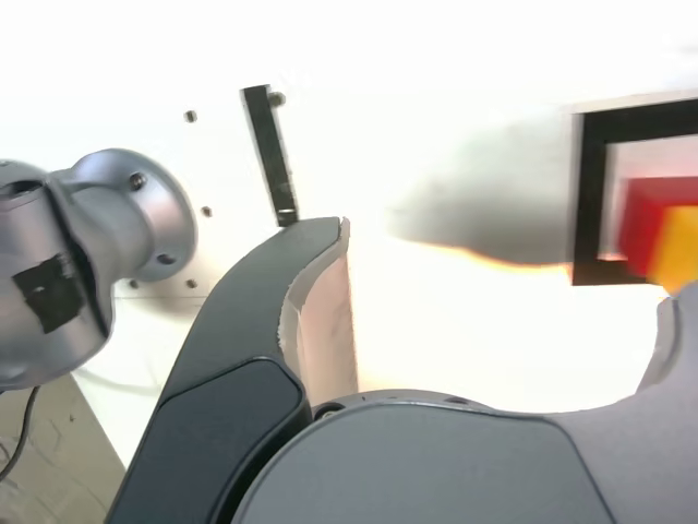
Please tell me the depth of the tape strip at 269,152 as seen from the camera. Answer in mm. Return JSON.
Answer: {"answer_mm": 279}
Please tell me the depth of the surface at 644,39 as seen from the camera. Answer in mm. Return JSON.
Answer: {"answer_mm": 204}
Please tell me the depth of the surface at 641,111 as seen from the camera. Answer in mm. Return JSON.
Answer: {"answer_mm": 218}
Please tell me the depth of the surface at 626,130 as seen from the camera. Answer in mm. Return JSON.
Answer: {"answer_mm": 223}
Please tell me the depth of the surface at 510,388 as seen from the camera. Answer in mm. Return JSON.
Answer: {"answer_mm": 318}
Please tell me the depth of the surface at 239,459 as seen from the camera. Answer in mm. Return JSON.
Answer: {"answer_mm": 60}
